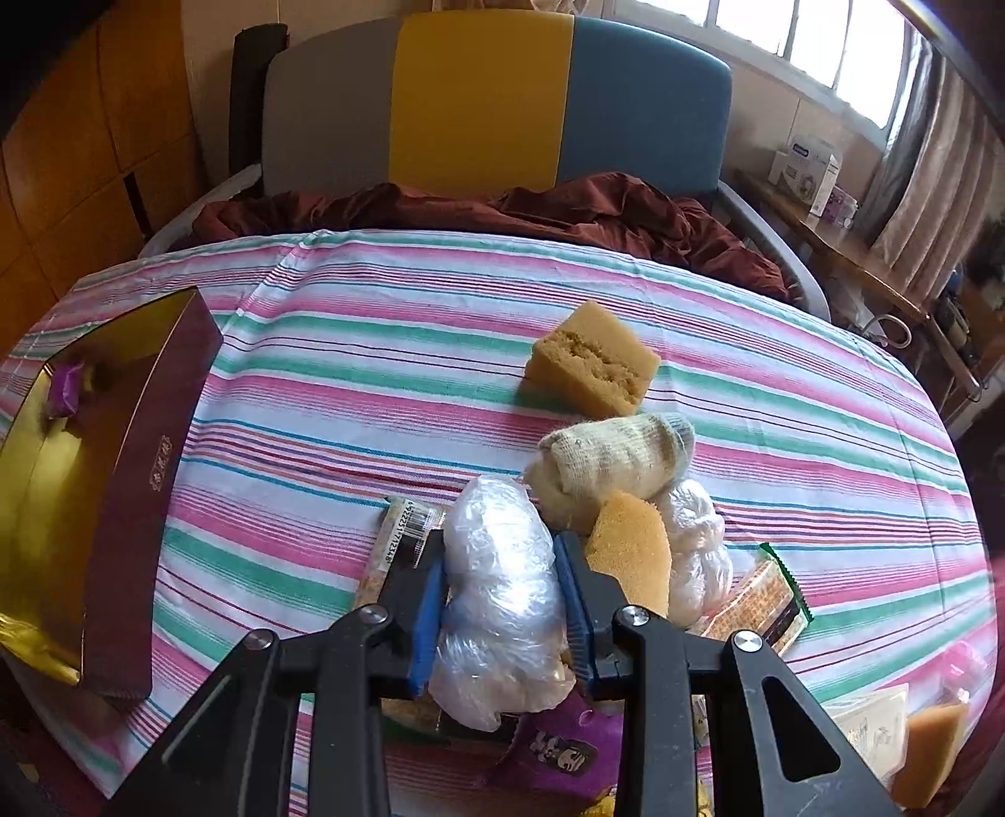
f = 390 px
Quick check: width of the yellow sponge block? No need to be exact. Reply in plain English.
The real-world width of the yellow sponge block is close to 7 cm.
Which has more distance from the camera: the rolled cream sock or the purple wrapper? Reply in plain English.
As for the purple wrapper and the rolled cream sock, the farther away is the rolled cream sock.
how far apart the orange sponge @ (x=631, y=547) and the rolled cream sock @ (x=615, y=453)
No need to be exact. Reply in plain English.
A string stretched from the orange sponge to the rolled cream sock would measure 4 cm.
